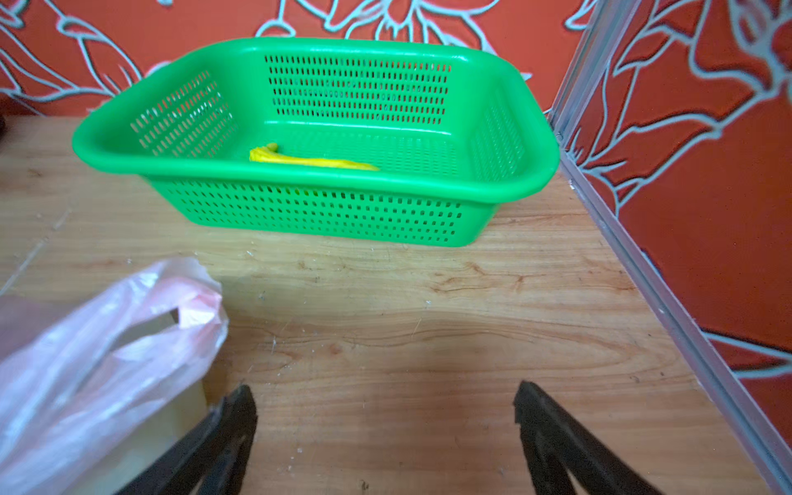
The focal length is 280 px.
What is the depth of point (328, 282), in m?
0.243
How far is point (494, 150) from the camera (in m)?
0.286
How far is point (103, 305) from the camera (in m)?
0.089
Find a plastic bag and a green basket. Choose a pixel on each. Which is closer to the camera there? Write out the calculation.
Plastic bag: pixel (83, 385), depth ≈ 8.6 cm
Green basket: pixel (430, 112), depth ≈ 38.2 cm
Depths: 8.6 < 38.2
Closer: plastic bag
